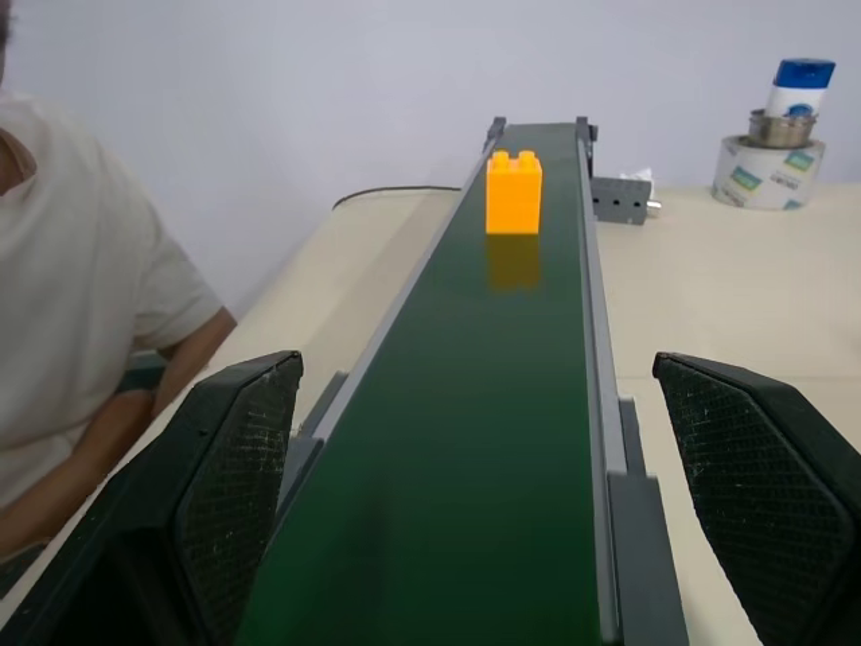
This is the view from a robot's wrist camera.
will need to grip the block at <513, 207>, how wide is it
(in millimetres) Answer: 28 mm.
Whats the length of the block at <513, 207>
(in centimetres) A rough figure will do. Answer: 4 cm.
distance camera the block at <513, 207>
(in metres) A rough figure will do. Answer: 0.29 m.
